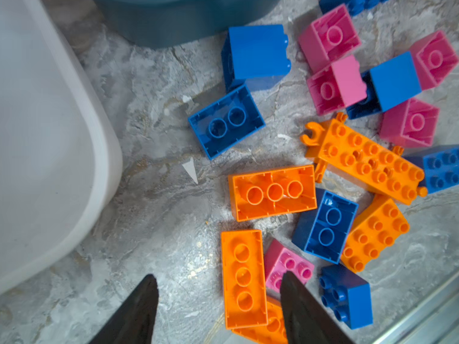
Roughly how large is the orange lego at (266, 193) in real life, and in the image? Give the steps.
Actual size: about 6.7 cm
Edge pixels: (230, 198), (314, 188)
Size in the image = sqrt((314 - 230)^2 + (198 - 188)^2) = 85 px
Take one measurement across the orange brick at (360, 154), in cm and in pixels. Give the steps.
Actual size: about 10.5 cm
Edge pixels: (301, 140), (423, 170)
Size in the image = sqrt((423 - 301)^2 + (170 - 140)^2) = 126 px
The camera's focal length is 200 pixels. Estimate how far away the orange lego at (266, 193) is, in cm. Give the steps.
Depth = focal length * actual size / size in the image = 200 * 6.7 / 85 = 15.8 cm
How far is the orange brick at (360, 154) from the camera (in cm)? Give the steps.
Depth = focal length * actual size / size in the image = 200 * 10.5 / 126 = 16.7 cm
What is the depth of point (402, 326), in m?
0.200
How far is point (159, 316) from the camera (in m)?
0.165
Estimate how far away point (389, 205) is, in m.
0.171
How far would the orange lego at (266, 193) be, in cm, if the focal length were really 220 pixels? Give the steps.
Depth = focal length * actual size / size in the image = 220 * 6.7 / 85 = 17.3 cm
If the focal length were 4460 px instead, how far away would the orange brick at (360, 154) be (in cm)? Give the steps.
Depth = focal length * actual size / size in the image = 4460 * 10.5 / 126 = 371.7 cm
